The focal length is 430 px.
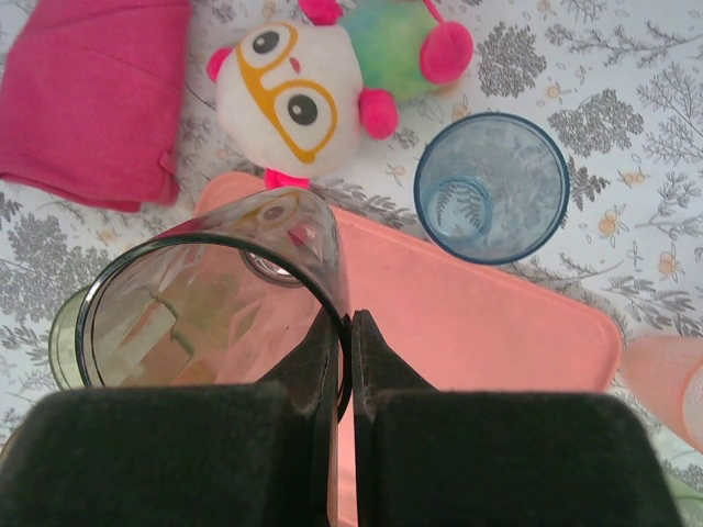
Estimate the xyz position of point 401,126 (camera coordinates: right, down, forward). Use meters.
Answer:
(0.042, -0.118, 0.375)

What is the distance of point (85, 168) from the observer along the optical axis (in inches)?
13.00

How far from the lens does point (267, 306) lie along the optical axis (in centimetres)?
20.6

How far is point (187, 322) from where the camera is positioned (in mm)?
173

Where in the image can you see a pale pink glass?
(673, 387)

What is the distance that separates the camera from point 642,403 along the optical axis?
0.341 meters

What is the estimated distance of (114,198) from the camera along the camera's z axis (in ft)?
1.107

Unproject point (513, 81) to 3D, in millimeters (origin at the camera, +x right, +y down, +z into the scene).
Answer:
(136, -153, 366)

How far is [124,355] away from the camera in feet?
0.472

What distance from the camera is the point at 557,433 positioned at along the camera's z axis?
3.2cm

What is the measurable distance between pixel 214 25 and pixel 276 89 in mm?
145

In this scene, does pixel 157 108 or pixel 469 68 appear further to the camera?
pixel 469 68

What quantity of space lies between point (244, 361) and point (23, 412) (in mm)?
381

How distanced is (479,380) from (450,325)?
2.10 inches

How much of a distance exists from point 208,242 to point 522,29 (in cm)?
36.3

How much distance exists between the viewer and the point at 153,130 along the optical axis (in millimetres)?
345

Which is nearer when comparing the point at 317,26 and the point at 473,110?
the point at 317,26

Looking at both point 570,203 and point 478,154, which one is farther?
point 570,203
